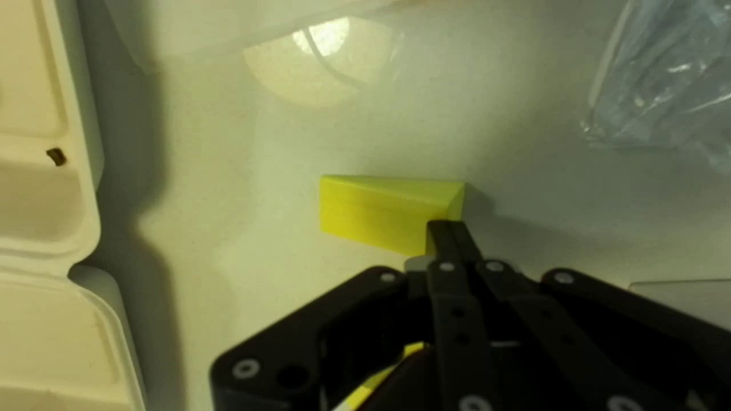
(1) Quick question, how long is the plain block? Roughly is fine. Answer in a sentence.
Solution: My estimate is 6 cm.
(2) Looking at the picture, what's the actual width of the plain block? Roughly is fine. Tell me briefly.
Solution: About 3 cm.
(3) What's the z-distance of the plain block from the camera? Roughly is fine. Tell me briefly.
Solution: Around 18 cm.
